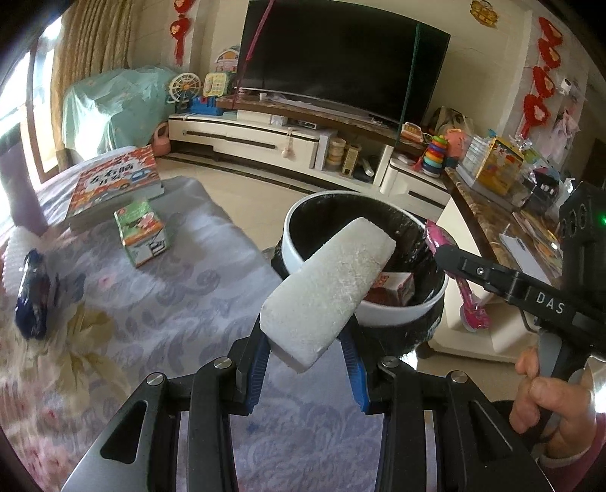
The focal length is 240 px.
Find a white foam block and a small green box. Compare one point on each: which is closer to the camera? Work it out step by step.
White foam block: pixel (303, 315), depth: about 8.3 cm
Small green box: pixel (144, 238), depth: about 18.7 cm
Depths: 8.3 < 18.7
Answer: white foam block
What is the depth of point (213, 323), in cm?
16.9
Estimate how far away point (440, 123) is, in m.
1.049
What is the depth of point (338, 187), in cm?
127.3
